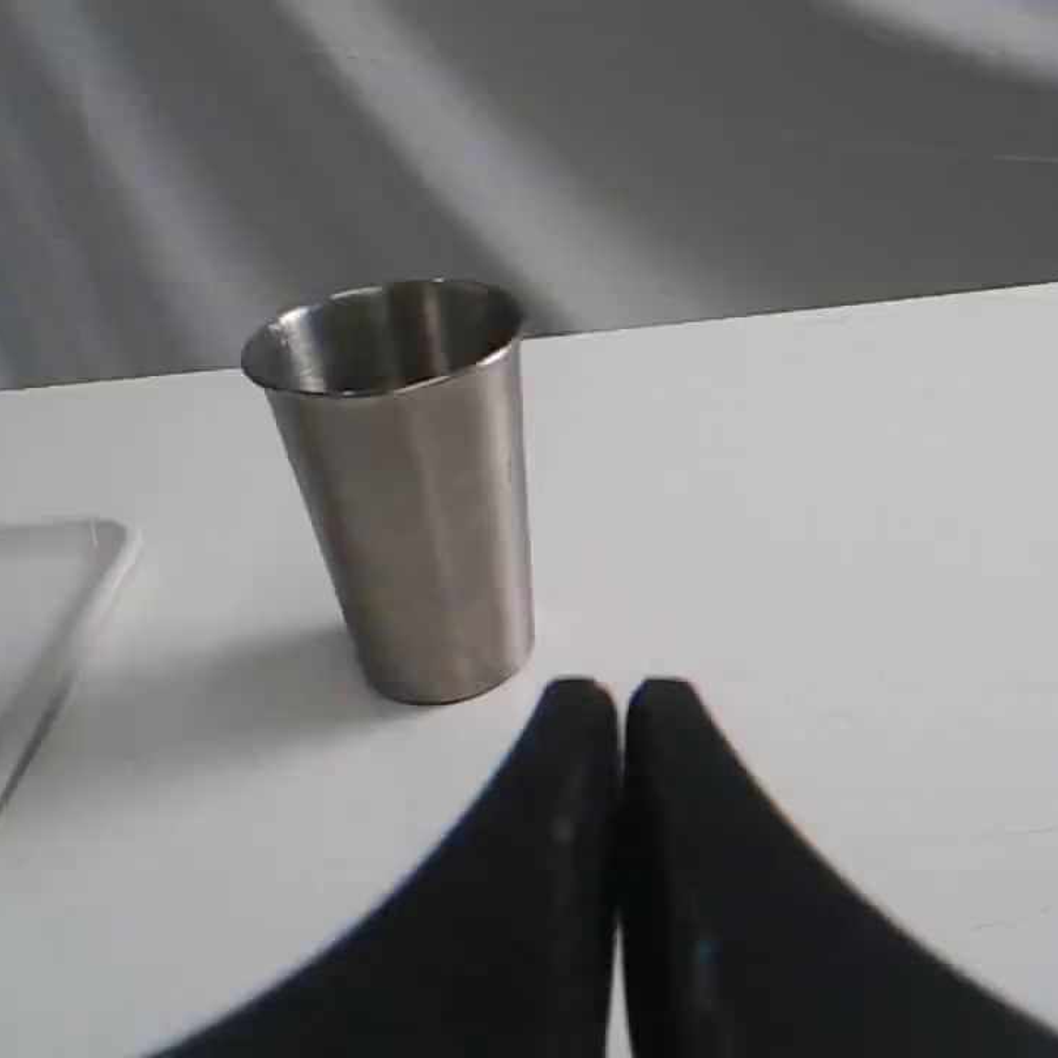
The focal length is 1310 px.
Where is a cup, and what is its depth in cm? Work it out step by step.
Pixel: (407, 484)
Edge pixels: (380, 285), (394, 700)
Size in the image = √((394 − 380)² + (700 − 285)²) = 415 px
True size ≈ 13.9 cm
Distance = focal length × true size / size in the image = 1310 × 13.9 / 415 = 43.9 cm
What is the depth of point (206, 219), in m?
1.01
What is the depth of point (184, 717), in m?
0.44
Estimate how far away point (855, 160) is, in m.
0.96
